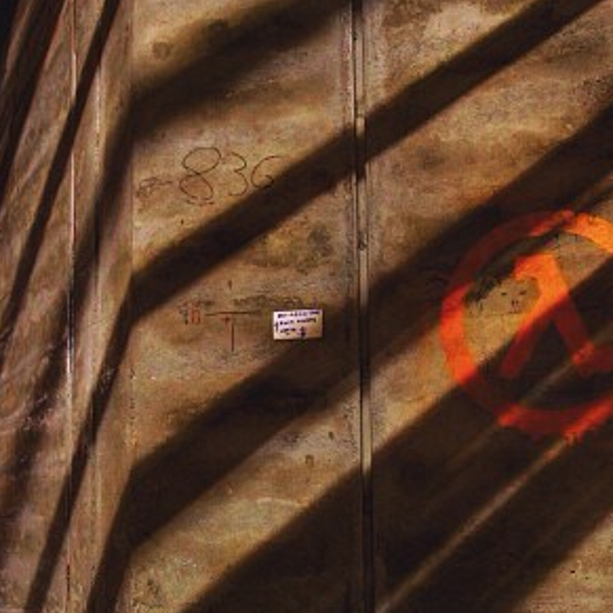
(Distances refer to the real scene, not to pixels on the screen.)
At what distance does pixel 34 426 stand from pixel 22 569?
100 centimetres

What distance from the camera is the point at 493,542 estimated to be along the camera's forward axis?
313 cm

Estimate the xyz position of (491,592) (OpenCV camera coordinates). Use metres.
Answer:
(0.85, 1.31, 3.08)

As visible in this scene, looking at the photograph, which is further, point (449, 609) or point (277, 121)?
point (277, 121)

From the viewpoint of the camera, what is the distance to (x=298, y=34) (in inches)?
150

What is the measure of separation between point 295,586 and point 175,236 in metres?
1.86

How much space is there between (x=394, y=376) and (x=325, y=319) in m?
0.44

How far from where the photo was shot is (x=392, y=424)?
3321mm

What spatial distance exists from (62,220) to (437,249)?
2.61m

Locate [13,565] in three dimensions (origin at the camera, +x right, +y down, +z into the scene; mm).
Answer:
(-2112, 1872, 4821)

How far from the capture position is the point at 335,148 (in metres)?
3.66

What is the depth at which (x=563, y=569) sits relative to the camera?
306 centimetres

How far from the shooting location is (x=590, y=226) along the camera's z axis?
3.38 metres

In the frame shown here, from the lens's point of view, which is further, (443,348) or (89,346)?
(89,346)

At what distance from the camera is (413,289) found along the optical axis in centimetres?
345

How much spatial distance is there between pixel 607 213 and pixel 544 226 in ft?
0.94

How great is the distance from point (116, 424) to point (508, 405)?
200 centimetres

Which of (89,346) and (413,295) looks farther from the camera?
(89,346)

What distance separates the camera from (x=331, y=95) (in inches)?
147

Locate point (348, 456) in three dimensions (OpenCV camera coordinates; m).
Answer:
(0.20, 0.73, 3.33)

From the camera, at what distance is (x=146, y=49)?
391cm
